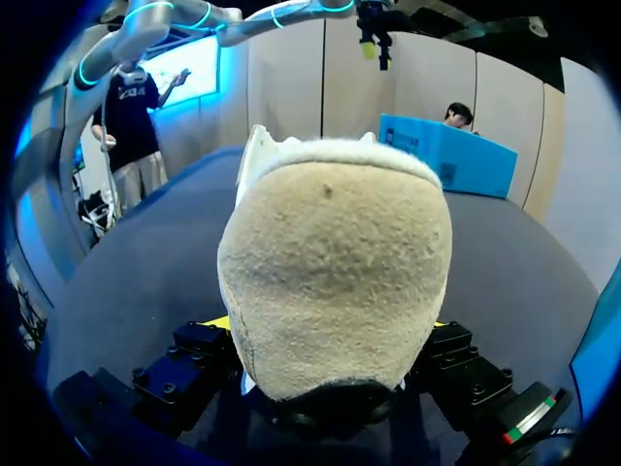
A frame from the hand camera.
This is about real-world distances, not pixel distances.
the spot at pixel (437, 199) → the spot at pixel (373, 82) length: 1879 mm
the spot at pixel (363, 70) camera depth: 1246 mm
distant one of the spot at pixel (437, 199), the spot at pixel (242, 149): The spot at pixel (242, 149)
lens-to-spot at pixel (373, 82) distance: 1326 mm
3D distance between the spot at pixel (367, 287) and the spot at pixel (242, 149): 821 mm
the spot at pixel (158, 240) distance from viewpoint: 209 mm
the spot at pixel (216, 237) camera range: 218 mm
